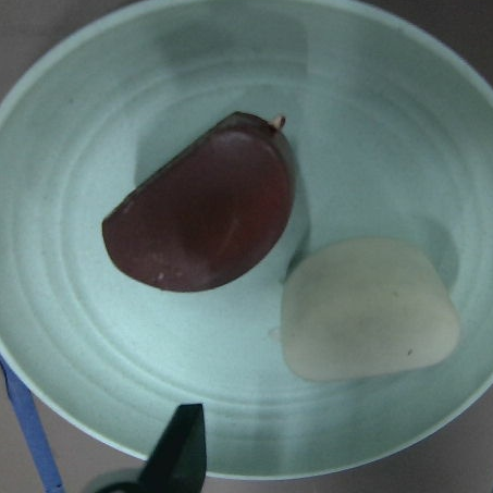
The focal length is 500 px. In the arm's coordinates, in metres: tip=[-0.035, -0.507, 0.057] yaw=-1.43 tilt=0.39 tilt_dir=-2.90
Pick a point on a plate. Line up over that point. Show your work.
Plate: at (399, 111)
Spot straight below the gripper: (349, 376)
Error right in the picture: about 0.019 m
Error up in the picture: about 0.082 m
Picture right, in the arm's axes = (cos(yaw), sin(yaw)) = (cos(-1.43), sin(-1.43)) = (0.140, -0.990)
Picture up, in the arm's axes = (-sin(yaw), cos(yaw)) = (0.990, 0.140)
Move = error right * picture right + error up * picture up = 0.019 * (0.140, -0.990) + 0.082 * (0.990, 0.140) = (0.084, -0.007) m
Goal = tip + move = (-0.035, -0.507) + (0.084, -0.007) = (0.049, -0.514) m
Distance to move = sqrt(0.084^2 + (-0.007)^2) = 0.084 m
Lined up before the move (within 0.02 m)? 0.084 >= 0.02, so no
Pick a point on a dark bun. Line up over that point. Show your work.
Dark bun: at (204, 222)
Spot straight below the gripper: (349, 376)
Error right in the picture: about -0.044 m
Error up in the picture: about 0.061 m
Picture right, in the arm's axes = (cos(yaw), sin(yaw)) = (cos(-1.43), sin(-1.43)) = (0.140, -0.990)
Picture up, in the arm's axes = (-sin(yaw), cos(yaw)) = (0.990, 0.140)
Move = error right * picture right + error up * picture up = -0.044 * (0.140, -0.990) + 0.061 * (0.990, 0.140) = (0.054, 0.052) m
Goal = tip + move = (-0.035, -0.507) + (0.054, 0.052) = (0.019, -0.455) m
Distance to move = sqrt(0.054^2 + 0.052^2) = 0.075 m
Lined up before the move (within 0.02 m)? 0.075 >= 0.02, so no
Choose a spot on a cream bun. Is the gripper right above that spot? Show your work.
Cream bun: at (367, 310)
Spot straight below the gripper: (349, 376)
Error right in the picture: about 0.005 m
Error up in the picture: about 0.027 m
Picture right, in the arm's axes = (cos(yaw), sin(yaw)) = (cos(-1.43), sin(-1.43)) = (0.140, -0.990)
Picture up, in the arm's axes = (-sin(yaw), cos(yaw)) = (0.990, 0.140)
Move = error right * picture right + error up * picture up = 0.005 * (0.140, -0.990) + 0.027 * (0.990, 0.140) = (0.027, -0.001) m
Goal = tip + move = (-0.035, -0.507) + (0.027, -0.001) = (-0.008, -0.508) m
Distance to move = sqrt(0.027^2 + (-0.001)^2) = 0.027 m
Lined up (within 0.02 m)? 0.027 >= 0.02, so no
